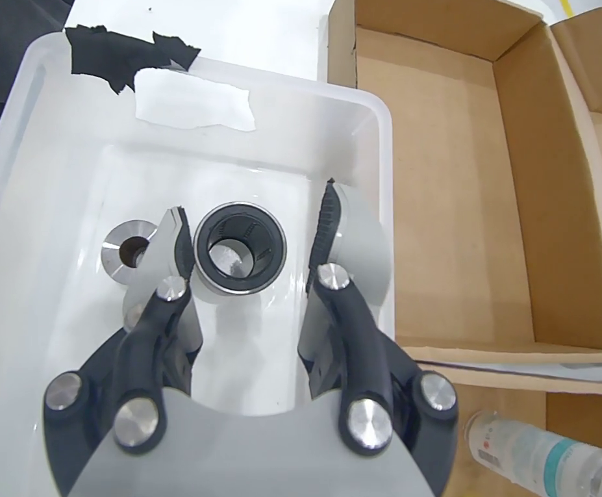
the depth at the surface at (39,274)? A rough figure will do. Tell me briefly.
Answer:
Around 185 millimeters.
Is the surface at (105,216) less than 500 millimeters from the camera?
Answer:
yep
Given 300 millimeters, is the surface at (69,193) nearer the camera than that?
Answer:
yep
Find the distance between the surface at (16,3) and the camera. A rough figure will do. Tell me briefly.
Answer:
Its depth is about 286 millimeters.
